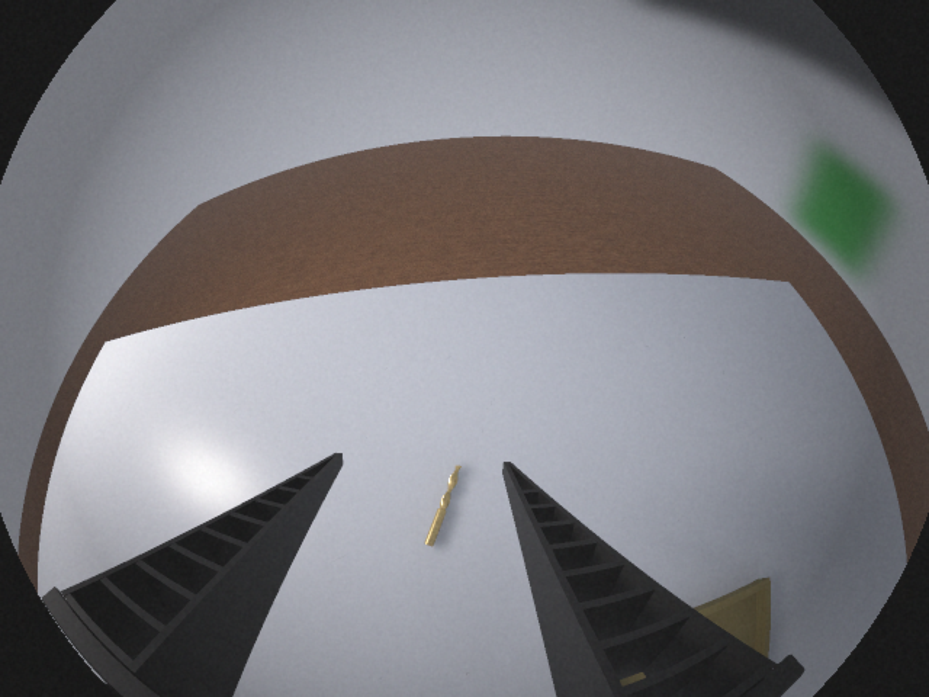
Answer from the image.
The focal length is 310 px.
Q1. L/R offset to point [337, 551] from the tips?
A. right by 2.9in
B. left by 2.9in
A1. B. left by 2.9in

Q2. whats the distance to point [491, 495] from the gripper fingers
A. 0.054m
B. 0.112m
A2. B. 0.112m

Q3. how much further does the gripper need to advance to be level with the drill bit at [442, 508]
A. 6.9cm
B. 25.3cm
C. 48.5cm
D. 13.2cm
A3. A. 6.9cm

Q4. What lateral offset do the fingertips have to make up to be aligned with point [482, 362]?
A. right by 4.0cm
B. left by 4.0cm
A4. A. right by 4.0cm

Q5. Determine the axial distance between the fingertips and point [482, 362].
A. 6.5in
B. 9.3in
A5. A. 6.5in

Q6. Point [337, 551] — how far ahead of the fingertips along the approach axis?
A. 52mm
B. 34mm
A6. A. 52mm

